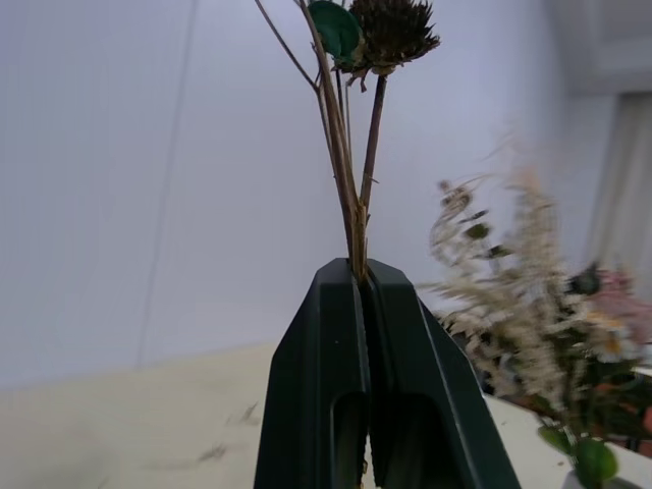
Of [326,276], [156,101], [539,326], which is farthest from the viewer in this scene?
[156,101]

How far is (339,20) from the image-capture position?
0.109 m

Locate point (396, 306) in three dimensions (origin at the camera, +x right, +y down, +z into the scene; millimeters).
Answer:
(12, 10, 70)

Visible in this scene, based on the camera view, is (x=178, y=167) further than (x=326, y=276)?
Yes

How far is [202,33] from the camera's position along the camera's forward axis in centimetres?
57.6

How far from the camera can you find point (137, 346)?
592mm

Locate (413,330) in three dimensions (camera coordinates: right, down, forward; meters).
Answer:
(0.014, 0.014, 0.066)

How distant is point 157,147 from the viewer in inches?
22.16

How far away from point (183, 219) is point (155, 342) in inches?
7.61

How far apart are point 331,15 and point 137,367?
1.989 ft

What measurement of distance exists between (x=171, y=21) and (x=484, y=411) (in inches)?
24.81

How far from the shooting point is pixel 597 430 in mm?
256

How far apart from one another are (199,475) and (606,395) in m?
0.356

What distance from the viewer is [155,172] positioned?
0.568 meters

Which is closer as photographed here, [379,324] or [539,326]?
[379,324]

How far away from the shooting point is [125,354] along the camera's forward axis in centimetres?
58.1

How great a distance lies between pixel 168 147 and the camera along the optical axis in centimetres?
57.5

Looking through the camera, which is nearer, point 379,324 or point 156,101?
point 379,324

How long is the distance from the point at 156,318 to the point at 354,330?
60.6cm

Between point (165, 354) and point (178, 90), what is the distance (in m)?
0.397

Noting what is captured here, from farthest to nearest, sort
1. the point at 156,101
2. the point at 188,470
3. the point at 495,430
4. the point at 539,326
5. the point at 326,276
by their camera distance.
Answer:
the point at 156,101, the point at 188,470, the point at 539,326, the point at 326,276, the point at 495,430

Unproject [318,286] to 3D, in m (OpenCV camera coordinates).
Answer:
(-0.001, 0.008, 0.077)

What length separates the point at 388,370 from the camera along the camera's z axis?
62 millimetres
